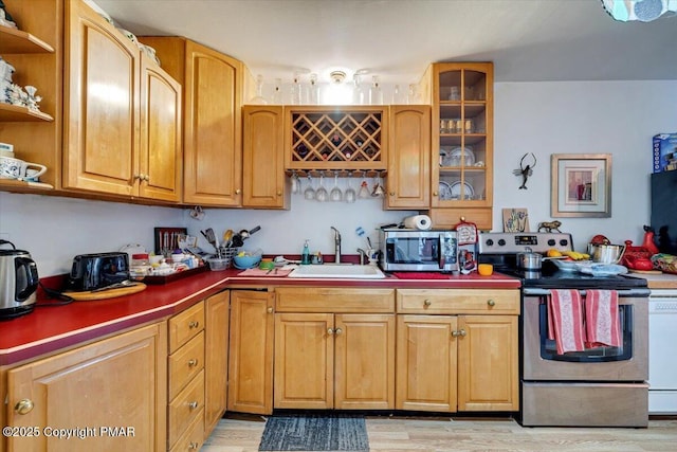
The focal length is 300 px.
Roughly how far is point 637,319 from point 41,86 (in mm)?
3203

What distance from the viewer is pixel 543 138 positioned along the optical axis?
247cm

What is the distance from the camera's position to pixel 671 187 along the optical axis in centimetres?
225

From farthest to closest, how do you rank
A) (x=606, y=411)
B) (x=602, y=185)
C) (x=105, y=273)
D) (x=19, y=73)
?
1. (x=602, y=185)
2. (x=606, y=411)
3. (x=105, y=273)
4. (x=19, y=73)

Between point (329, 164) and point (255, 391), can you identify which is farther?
point (329, 164)

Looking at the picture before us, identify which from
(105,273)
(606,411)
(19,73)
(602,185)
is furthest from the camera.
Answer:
(602,185)

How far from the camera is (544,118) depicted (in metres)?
2.48

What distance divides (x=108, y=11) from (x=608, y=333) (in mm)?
3386

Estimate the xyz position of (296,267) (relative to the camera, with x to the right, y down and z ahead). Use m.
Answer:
(-0.31, 0.31, 2.21)

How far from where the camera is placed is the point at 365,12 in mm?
1648

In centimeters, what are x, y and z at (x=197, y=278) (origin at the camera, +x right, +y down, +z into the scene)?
(-87, 33, 183)

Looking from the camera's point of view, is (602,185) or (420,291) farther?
(602,185)

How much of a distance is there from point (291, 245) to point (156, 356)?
4.51ft

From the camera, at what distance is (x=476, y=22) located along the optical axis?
5.68 ft

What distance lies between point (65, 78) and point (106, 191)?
1.48ft

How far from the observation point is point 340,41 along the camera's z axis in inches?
75.7

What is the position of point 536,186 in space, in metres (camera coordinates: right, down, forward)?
(1.65, -0.33, 2.47)

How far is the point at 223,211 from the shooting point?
248 cm

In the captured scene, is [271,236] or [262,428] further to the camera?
[271,236]

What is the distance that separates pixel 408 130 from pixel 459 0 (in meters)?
0.79

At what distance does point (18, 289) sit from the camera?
3.40ft

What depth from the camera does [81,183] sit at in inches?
47.5

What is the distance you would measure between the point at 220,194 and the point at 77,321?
46.3 inches
